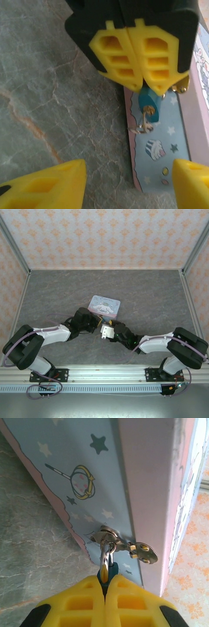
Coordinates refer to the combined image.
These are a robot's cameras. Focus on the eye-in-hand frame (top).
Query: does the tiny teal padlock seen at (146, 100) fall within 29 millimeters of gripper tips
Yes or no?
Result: No
